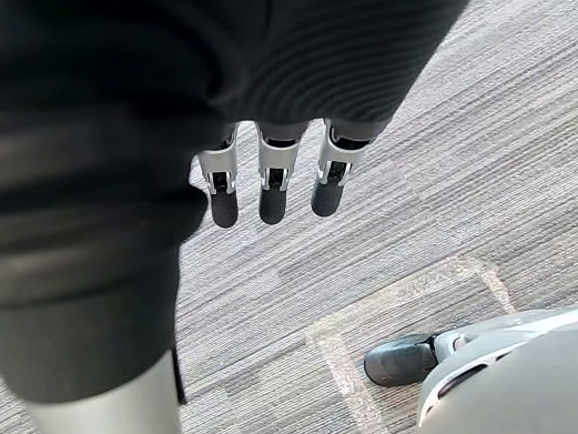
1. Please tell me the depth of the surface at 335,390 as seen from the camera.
21.4 inches.
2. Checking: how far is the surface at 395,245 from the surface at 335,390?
10.2 inches.
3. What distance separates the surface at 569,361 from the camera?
7.0 inches.
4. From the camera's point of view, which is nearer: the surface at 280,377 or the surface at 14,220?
The surface at 14,220.
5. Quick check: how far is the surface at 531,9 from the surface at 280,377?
30.8 inches.
